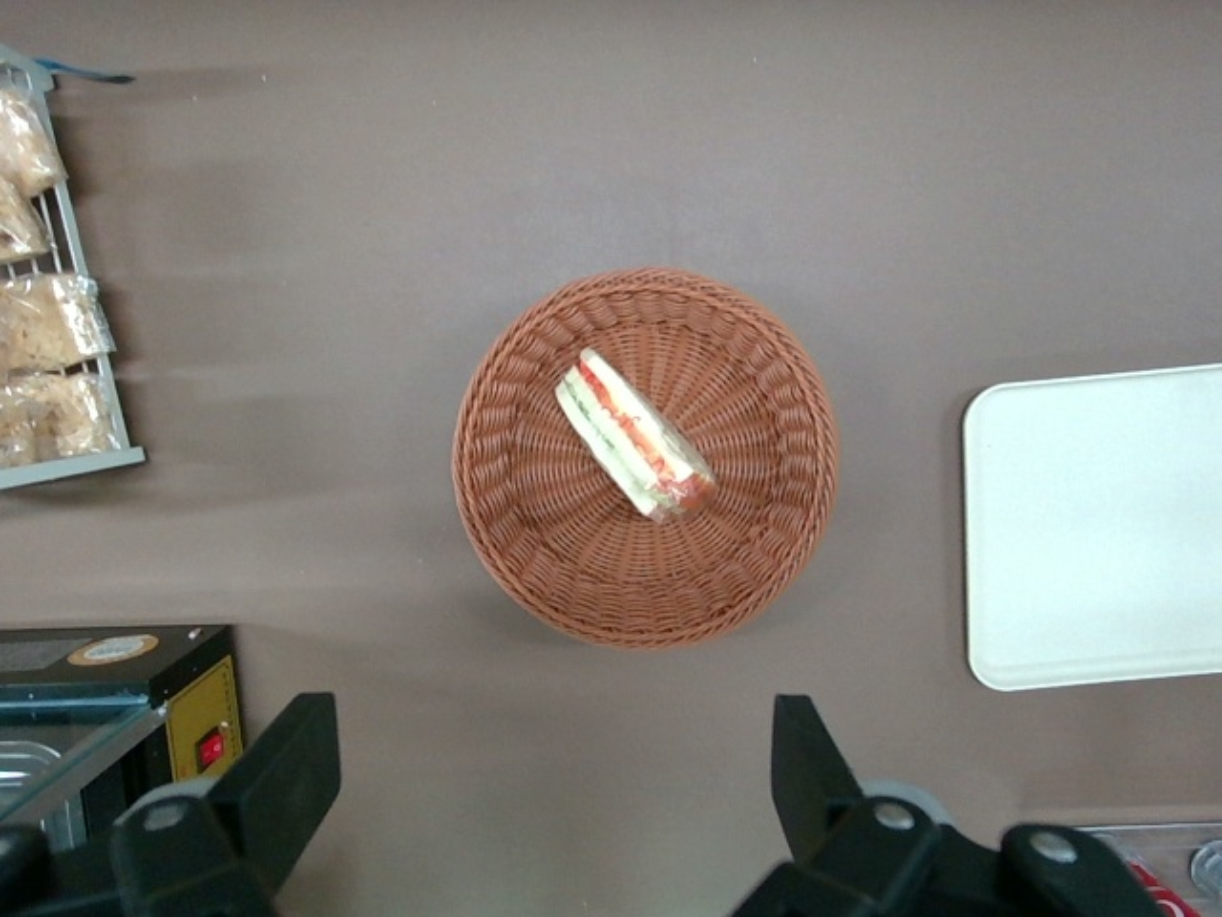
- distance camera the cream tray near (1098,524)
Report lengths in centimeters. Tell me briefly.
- The cream tray near (1098,524) appears at a camera distance of 61.9 cm.
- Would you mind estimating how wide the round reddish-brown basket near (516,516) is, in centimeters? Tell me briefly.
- For the round reddish-brown basket near (516,516), the width is 29.2 cm.
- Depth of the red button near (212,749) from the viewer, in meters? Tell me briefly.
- The red button near (212,749) lies at roughly 0.604 m from the camera.
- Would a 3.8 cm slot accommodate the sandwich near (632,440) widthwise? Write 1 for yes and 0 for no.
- 0
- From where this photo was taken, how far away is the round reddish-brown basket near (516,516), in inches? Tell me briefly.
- The round reddish-brown basket near (516,516) appears at a camera distance of 23.9 in.
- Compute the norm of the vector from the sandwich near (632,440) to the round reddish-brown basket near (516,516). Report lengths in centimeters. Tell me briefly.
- The sandwich near (632,440) and the round reddish-brown basket near (516,516) are 14.3 cm apart.
